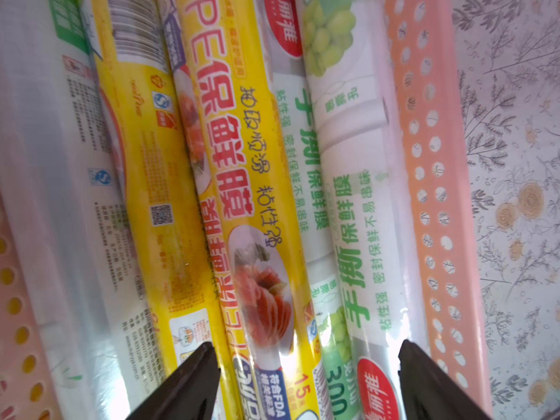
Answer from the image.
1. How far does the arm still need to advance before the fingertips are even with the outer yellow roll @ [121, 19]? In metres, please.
0.089
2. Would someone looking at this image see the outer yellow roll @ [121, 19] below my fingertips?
no
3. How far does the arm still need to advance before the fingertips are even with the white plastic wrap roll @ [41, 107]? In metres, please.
0.059
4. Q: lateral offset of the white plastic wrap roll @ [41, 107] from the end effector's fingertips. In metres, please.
left: 0.128
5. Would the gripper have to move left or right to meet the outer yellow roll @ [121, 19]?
left
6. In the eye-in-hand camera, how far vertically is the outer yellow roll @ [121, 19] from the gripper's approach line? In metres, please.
up: 0.118
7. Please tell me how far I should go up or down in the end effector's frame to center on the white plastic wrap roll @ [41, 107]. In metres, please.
up: 0.081
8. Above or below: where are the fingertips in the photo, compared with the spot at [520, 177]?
below
